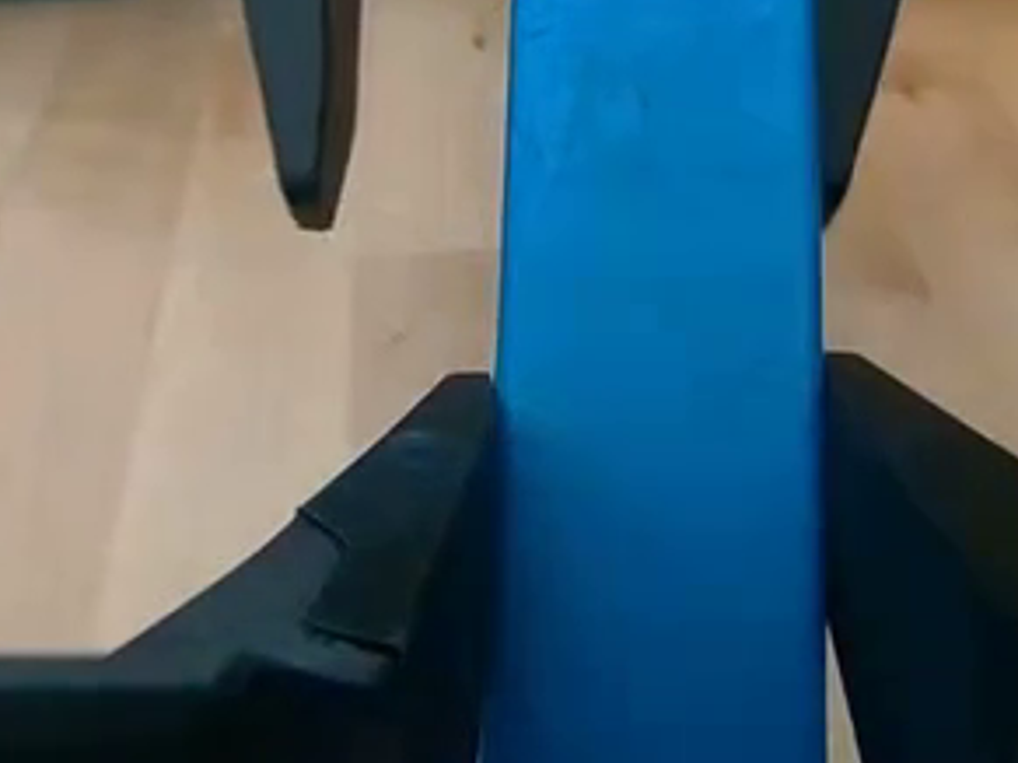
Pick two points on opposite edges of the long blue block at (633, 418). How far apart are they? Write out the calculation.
Physical size ≈ 2.7 cm
Endpoints: (502, 418), (816, 418)
Apparent size = 816 − 502 = 314 px
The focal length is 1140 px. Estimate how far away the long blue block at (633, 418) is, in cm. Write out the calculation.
Depth = focal length × physical size / apparent size = 1140 × 2.7 / 314 = 9.8 cm
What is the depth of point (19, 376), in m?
0.256
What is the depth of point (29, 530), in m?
0.228
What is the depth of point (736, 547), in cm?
9.4
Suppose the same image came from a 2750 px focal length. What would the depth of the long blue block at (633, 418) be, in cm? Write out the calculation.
Depth = focal length × physical size / apparent size = 2750 × 2.7 / 314 = 23.6 cm
